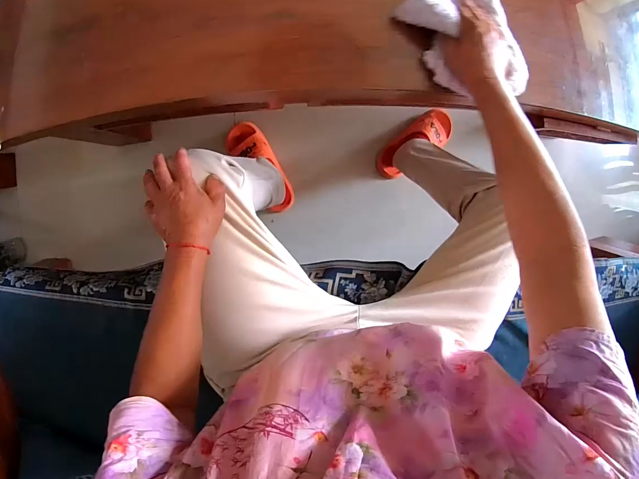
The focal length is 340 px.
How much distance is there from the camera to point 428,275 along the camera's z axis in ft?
1.672

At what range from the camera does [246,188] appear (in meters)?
0.518

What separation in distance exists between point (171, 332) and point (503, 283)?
1.563ft

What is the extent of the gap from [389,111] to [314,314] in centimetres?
65.4

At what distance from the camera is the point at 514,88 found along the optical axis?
1.222ft

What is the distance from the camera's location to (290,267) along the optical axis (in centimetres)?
48.2

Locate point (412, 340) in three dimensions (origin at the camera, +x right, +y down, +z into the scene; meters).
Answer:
(0.091, 0.098, 0.314)

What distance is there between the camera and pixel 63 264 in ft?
2.883

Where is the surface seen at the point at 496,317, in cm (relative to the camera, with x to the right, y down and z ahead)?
(28.7, 12.7, 49.1)

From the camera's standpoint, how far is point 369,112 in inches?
34.89

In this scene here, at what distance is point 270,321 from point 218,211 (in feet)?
0.514

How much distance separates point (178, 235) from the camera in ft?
1.281

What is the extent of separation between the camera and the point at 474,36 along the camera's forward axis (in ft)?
1.061

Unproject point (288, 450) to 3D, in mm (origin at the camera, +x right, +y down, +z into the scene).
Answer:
(-20, 149, 207)

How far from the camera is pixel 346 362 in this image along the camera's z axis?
308 millimetres
